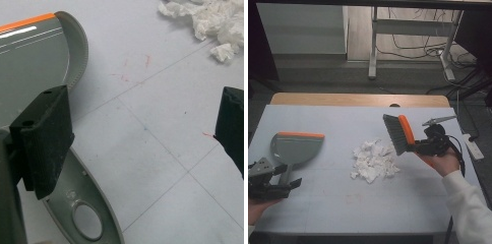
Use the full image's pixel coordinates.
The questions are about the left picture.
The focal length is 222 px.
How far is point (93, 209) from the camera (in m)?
0.133
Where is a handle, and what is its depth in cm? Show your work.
Position in the image: (83, 218)
Endpoints: (56, 222), (101, 193)
Apparent size = √((101 - 56)² + (222 - 193)²) = 54 px
Physical size ≈ 3.0 cm
Distance = focal length × physical size / apparent size = 222 × 3.0 / 54 = 12.3 cm
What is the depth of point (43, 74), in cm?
21.4
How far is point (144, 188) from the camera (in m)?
0.167
